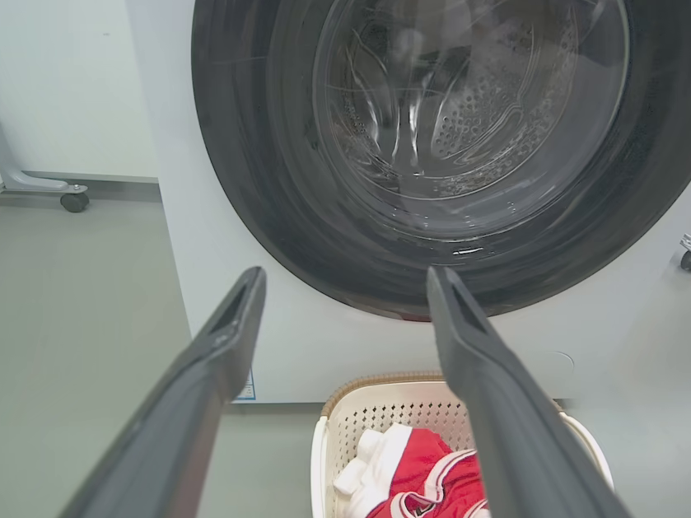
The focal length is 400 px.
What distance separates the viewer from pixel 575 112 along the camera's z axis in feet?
1.398

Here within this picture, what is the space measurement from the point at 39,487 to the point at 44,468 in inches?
1.11

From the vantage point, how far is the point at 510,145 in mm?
456

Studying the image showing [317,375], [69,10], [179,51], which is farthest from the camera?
[69,10]

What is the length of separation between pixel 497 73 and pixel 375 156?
0.481 ft

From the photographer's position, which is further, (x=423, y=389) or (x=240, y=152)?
(x=423, y=389)

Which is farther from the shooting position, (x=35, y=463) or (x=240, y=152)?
(x=35, y=463)

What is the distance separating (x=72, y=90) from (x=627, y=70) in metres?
1.145

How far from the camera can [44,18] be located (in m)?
0.880

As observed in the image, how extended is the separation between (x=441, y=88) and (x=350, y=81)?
0.096 m

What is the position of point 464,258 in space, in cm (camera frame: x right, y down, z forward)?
(13.7, -0.1, 46.4)

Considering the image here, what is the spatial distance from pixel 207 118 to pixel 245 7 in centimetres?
9.6

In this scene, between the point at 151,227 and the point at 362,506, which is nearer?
the point at 362,506

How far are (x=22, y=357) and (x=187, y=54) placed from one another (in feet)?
2.158

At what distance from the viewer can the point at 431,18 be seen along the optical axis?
14.81 inches

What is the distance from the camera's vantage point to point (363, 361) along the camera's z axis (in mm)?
570

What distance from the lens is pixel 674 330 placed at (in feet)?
2.914

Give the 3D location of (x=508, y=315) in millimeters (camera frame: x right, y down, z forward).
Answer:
(216, 76, 532)

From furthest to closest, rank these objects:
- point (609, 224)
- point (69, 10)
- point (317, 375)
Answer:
point (69, 10), point (317, 375), point (609, 224)

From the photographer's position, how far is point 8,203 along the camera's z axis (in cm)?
114.8

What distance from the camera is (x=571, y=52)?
391 millimetres

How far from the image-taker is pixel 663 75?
37.3 cm

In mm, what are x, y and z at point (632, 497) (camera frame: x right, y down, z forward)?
(421, 350, 565)
